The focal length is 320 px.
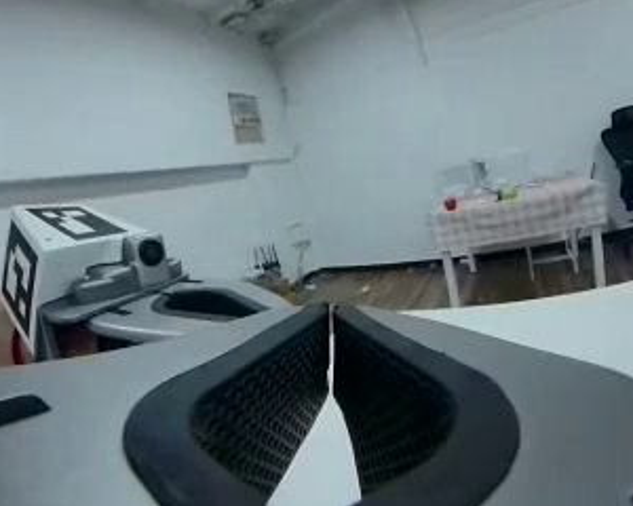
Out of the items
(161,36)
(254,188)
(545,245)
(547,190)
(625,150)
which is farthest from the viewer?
(254,188)

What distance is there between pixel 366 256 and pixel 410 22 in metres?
2.457

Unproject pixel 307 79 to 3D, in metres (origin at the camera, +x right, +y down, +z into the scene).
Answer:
(-0.124, -1.901, 3.172)

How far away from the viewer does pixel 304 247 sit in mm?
3772

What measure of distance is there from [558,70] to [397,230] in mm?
2109

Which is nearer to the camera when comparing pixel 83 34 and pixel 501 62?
pixel 83 34

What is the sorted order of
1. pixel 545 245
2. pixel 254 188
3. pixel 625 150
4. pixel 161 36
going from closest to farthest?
pixel 625 150 → pixel 161 36 → pixel 545 245 → pixel 254 188

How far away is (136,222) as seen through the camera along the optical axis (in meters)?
2.245

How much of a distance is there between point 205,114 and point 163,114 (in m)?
0.424

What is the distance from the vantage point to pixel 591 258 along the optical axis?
2.081 m

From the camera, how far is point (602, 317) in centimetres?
46.7

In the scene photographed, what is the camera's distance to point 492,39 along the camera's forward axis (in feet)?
6.931

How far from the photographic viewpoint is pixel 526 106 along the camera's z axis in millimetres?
2189

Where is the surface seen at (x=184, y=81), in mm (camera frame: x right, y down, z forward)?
(-1179, -1411, 2376)

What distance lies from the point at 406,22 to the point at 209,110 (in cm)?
208.5

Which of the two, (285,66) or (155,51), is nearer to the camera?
(155,51)

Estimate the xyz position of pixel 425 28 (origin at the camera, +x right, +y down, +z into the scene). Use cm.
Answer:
(103.3, -203.6, 236.6)

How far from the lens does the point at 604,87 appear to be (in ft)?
5.878

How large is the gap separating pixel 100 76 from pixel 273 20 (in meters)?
2.023

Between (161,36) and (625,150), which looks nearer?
(625,150)

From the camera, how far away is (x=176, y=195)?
8.182 feet

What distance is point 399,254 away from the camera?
10.682 ft

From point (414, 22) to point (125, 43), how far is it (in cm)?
259.9
